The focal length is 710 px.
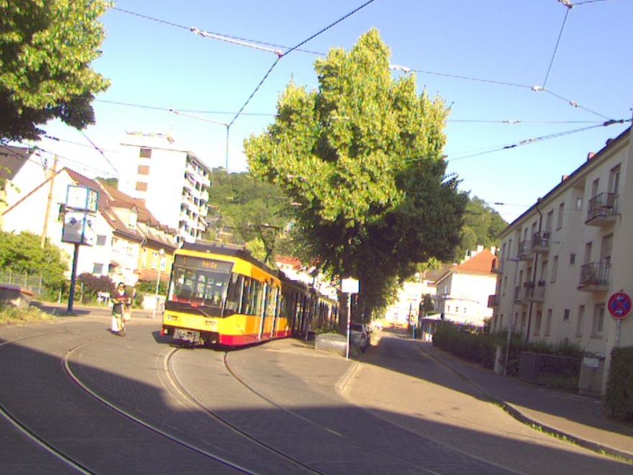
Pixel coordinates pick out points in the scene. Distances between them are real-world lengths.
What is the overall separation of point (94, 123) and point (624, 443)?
17.7m

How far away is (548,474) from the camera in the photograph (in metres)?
8.37

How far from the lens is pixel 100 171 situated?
30066 millimetres

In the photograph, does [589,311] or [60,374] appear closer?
[60,374]

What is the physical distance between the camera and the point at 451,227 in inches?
1177

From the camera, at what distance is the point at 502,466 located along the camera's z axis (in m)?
8.34

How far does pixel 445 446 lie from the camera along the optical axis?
30.6ft

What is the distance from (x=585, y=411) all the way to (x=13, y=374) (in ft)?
42.5

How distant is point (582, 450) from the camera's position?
11176 mm

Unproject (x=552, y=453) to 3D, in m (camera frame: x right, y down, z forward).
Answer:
(3.58, 3.14, 10.30)

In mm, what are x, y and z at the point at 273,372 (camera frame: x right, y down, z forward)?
(-1071, 3243, 17522)

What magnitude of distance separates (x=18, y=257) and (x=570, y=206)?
37.7 meters

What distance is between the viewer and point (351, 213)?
27.7 metres

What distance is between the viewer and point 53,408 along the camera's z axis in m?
8.63

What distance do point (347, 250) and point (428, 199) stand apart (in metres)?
4.66

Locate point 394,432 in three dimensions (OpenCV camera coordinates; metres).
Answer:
(1.13, 2.71, 9.98)

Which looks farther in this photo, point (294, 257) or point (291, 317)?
point (291, 317)

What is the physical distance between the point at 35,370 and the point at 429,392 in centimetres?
1024

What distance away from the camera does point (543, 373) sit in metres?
27.4

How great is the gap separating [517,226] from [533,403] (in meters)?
36.7

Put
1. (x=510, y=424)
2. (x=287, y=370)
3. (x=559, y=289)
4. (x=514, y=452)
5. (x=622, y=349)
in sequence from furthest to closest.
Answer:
(x=559, y=289)
(x=287, y=370)
(x=622, y=349)
(x=510, y=424)
(x=514, y=452)

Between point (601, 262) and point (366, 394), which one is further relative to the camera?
point (601, 262)

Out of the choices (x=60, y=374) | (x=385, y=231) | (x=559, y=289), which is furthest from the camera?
(x=559, y=289)
